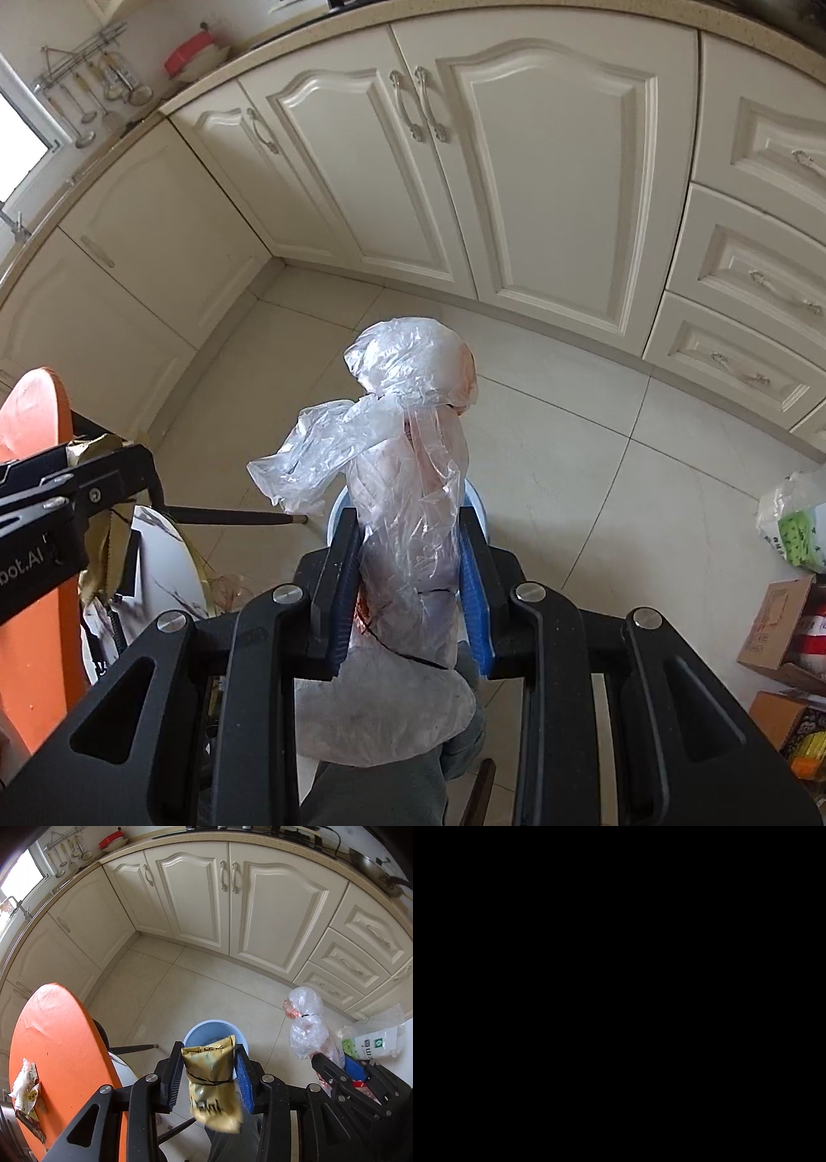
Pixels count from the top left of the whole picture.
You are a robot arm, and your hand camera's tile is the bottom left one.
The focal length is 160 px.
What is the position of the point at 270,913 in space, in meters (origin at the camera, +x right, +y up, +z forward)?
(0.246, 0.368, 0.522)

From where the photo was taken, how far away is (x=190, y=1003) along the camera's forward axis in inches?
36.34

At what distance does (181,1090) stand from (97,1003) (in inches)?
33.54

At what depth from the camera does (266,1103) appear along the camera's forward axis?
63 millimetres

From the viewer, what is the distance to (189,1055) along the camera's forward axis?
0.344 ft

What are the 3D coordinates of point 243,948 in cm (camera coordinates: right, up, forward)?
(19.1, 31.3, 80.2)

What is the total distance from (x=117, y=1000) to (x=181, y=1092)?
28.79 inches

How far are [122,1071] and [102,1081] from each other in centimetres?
27.0

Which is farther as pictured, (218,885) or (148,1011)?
(148,1011)

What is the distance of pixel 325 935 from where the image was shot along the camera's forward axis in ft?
1.460

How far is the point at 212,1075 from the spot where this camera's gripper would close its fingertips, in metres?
0.031

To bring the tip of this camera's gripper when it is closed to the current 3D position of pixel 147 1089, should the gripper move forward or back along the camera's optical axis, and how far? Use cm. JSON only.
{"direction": "back", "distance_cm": 6.5}

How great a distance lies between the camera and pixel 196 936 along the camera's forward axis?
89.1cm

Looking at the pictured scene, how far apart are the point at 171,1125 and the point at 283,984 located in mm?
1037

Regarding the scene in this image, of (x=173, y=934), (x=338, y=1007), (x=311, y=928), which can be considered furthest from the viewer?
(x=173, y=934)

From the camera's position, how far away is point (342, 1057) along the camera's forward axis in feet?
0.410

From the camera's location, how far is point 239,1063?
9.8 centimetres

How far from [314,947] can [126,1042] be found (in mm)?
1094

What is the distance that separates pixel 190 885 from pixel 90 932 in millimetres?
687

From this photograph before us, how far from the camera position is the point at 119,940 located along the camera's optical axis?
100.2 cm

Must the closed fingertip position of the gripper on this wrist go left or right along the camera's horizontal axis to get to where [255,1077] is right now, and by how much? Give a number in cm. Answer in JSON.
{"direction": "right", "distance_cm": 2.6}

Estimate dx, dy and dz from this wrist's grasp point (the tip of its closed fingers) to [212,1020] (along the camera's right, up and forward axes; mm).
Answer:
(16, -13, 474)

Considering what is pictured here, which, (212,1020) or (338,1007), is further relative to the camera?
(338,1007)

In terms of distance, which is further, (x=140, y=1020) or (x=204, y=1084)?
(x=140, y=1020)

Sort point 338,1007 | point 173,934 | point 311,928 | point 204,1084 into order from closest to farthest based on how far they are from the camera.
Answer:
1. point 204,1084
2. point 311,928
3. point 338,1007
4. point 173,934

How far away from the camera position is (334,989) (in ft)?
2.136

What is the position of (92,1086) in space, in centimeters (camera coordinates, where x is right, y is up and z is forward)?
(-13.4, -9.2, 13.6)
